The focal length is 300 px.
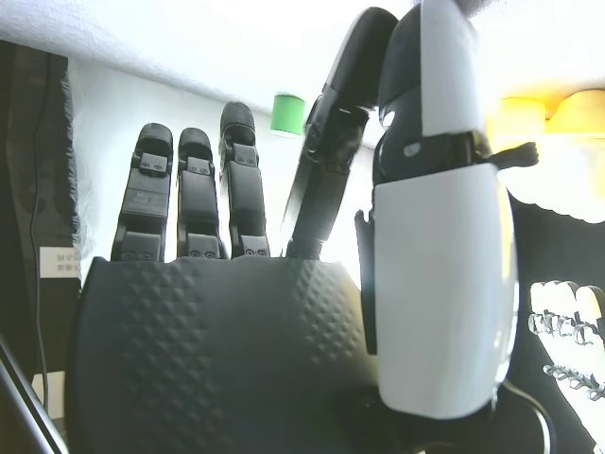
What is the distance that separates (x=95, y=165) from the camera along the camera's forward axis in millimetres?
287

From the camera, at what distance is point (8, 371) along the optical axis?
307 mm

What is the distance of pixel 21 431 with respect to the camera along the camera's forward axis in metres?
0.291

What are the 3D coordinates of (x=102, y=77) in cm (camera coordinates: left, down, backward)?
(18.3, -15.2, -26.2)

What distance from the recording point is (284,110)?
0.830ft

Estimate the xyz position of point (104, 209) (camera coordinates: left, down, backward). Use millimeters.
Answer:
(202, -35, -299)

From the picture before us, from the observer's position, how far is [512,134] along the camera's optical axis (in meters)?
0.177

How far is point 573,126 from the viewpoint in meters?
0.151

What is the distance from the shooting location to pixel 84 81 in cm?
26.3

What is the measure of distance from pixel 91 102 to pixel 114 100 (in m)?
0.022

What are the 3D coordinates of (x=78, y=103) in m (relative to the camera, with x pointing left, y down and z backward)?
(0.211, -0.131, -0.270)

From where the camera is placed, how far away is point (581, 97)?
0.151m

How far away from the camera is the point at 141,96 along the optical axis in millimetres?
278
